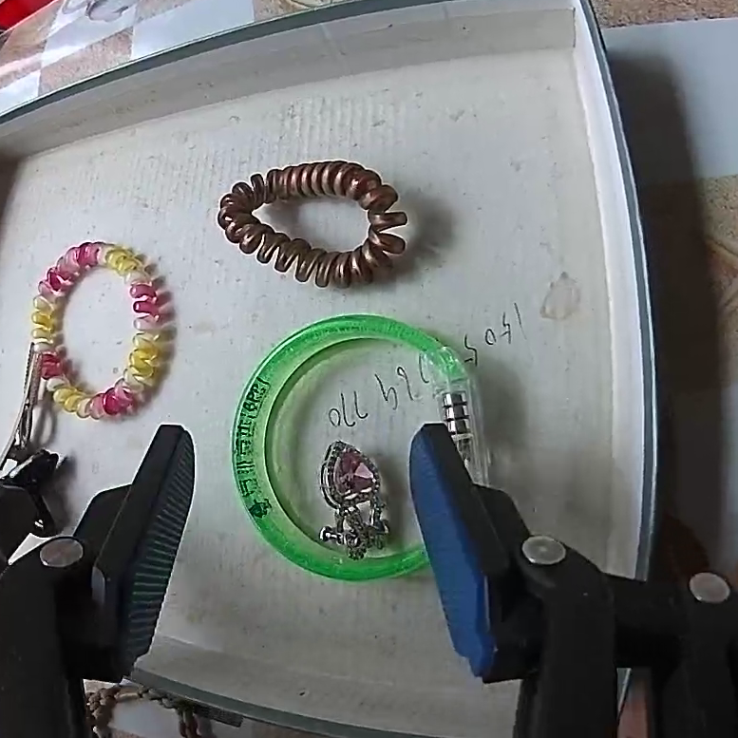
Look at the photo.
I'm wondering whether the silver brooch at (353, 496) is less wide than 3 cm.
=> Yep
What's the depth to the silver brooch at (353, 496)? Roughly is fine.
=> Its depth is about 15 cm.
